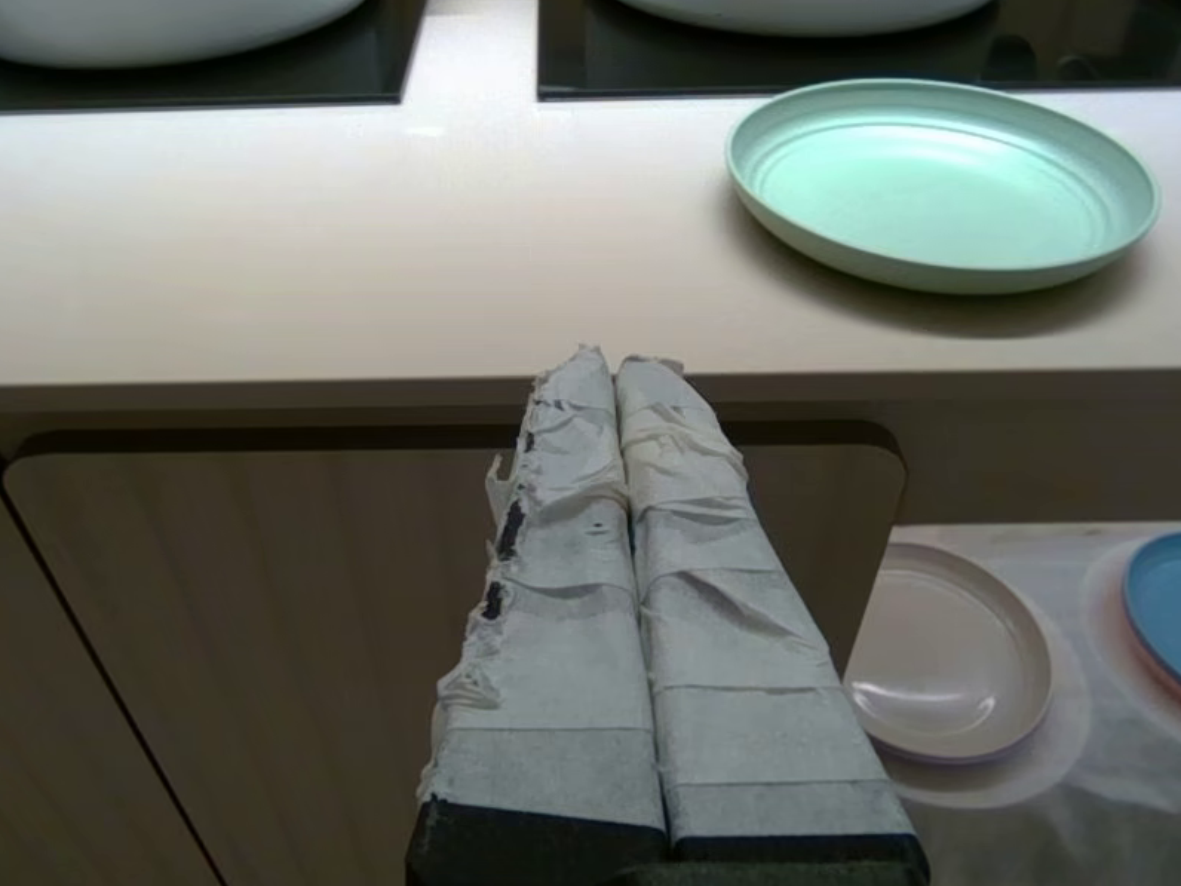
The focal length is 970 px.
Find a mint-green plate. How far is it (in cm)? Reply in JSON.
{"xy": [942, 187], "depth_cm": 49.1}
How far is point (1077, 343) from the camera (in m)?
0.394
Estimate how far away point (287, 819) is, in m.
0.610
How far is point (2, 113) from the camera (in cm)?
59.3
